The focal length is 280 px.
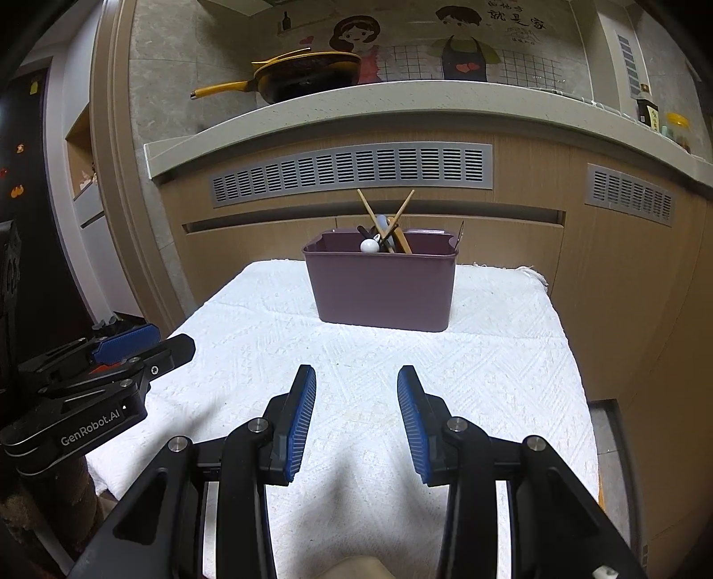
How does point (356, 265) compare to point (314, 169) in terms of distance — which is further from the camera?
point (314, 169)

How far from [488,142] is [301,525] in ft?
1.802

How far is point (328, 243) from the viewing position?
1.282 feet

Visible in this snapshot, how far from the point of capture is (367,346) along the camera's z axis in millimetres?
332

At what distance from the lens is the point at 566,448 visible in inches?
6.55

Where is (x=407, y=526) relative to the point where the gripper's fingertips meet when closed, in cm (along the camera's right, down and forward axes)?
(3.8, 12.9, 2.1)

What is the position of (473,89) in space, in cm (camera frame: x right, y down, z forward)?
(18.4, -33.0, 30.0)

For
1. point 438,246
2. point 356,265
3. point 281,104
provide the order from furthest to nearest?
1. point 281,104
2. point 438,246
3. point 356,265

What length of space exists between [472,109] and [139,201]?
762 millimetres

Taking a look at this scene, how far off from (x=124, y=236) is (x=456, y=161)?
2.608 feet

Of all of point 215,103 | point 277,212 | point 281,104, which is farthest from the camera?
point 215,103

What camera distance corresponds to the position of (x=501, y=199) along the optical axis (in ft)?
1.333

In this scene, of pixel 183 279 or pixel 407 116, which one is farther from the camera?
pixel 183 279

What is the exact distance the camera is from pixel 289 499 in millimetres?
177

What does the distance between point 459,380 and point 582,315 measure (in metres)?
0.440

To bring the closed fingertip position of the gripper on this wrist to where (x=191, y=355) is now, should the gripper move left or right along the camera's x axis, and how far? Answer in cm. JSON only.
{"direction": "left", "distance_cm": 10.7}

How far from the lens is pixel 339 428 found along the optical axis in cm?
23.6

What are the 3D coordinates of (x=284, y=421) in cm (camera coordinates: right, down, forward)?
(-2.3, 3.9, 8.2)

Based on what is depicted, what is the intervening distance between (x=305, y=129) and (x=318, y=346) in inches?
15.24

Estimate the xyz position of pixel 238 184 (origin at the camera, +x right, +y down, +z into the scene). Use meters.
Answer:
(-0.252, -0.256, 0.519)

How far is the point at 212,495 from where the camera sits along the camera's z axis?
17.4cm

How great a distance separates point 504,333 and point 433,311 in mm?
102

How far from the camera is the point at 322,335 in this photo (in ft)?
1.181

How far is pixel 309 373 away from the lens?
114 mm

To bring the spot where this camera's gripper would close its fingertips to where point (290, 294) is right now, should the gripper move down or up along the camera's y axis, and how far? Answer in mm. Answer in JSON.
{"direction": "up", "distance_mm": 49}

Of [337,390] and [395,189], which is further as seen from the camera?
[395,189]

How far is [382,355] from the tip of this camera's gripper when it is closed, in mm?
191
